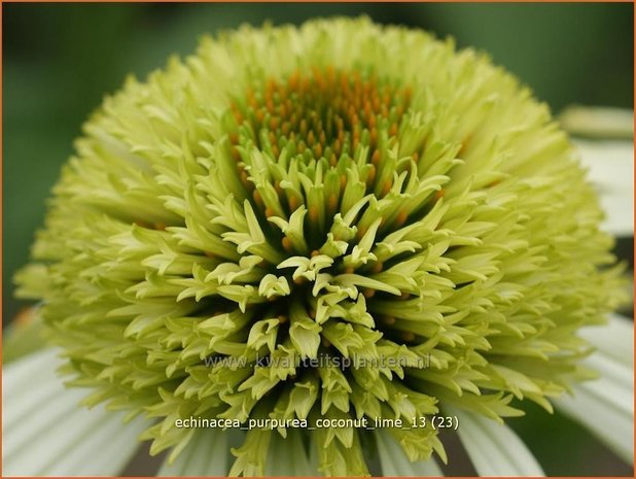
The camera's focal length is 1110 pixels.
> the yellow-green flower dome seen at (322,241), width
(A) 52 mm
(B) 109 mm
A
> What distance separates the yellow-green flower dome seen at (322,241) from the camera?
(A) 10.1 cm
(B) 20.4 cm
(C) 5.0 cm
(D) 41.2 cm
A
